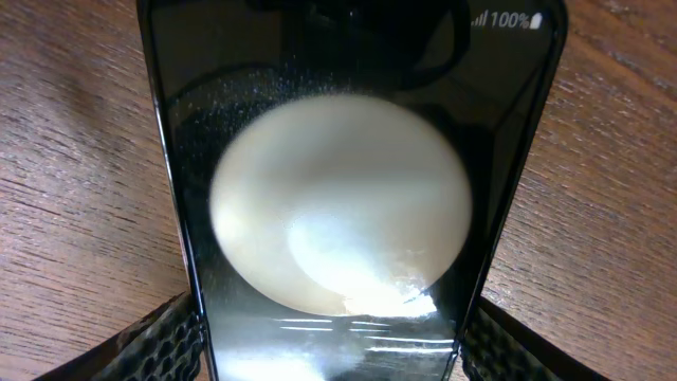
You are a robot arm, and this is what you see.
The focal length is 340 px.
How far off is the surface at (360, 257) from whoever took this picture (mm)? 76 millimeters
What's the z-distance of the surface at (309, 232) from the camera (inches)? 2.9 inches
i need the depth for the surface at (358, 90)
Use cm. 6.0 centimeters
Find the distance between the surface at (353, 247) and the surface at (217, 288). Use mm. 35 millimeters
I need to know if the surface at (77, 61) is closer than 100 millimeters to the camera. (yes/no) yes
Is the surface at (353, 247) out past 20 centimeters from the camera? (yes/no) no
